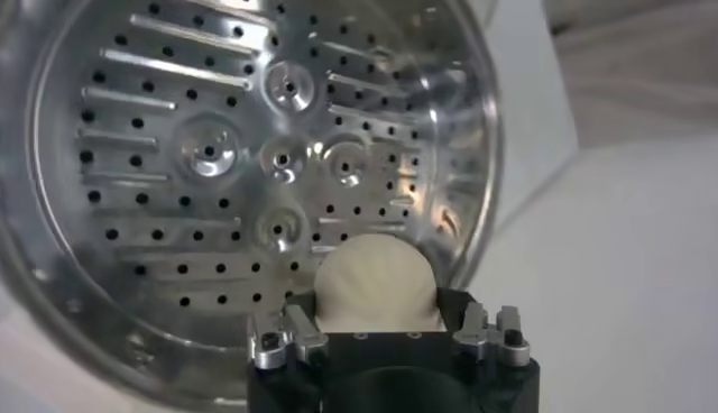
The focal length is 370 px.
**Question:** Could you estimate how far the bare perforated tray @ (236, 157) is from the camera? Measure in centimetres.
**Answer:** Roughly 25.5 cm.

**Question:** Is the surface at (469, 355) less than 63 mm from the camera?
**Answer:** No.

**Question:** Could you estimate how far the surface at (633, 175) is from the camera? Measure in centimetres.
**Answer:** Roughly 57.0 cm.

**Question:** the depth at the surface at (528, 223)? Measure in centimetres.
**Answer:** Roughly 58.7 cm.

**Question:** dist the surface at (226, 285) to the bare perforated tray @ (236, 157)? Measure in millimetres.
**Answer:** Roughly 91 mm.

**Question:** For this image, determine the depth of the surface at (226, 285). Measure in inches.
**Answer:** Roughly 10.4 in.

